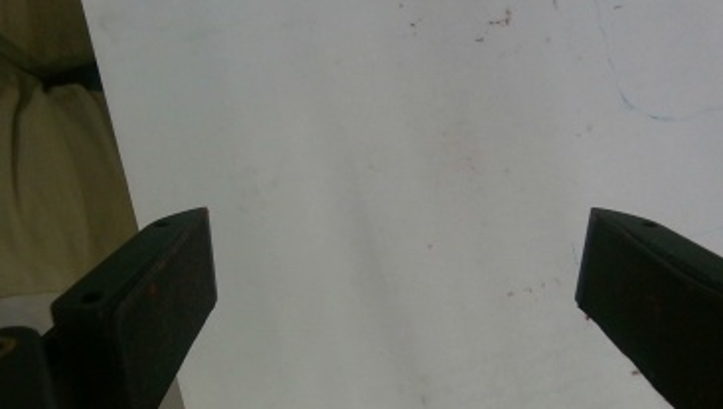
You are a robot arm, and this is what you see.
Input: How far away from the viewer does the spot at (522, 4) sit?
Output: About 25.6cm.
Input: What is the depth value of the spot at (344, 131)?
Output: About 25.3cm.
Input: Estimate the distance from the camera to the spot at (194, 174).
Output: About 25.0cm.
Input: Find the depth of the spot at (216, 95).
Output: About 25.0cm.
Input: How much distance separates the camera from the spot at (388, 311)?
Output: About 25.4cm.
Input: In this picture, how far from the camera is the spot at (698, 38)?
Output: About 26.0cm.
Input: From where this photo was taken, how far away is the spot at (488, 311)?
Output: About 25.6cm.
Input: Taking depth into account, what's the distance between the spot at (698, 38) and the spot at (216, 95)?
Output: About 29.1cm.
